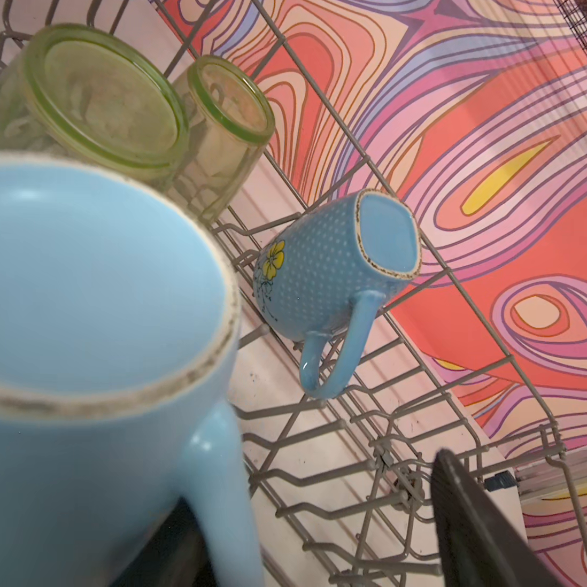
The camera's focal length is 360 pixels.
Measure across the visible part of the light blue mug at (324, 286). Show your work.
Actual size ≈ 10.7 cm
Endpoints: (291, 339), (383, 193)
Size in pixels = √((383 - 291)² + (339 - 193)²) = 173 px
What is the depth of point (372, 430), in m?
0.385
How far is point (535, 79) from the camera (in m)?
0.468
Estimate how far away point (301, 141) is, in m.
0.569
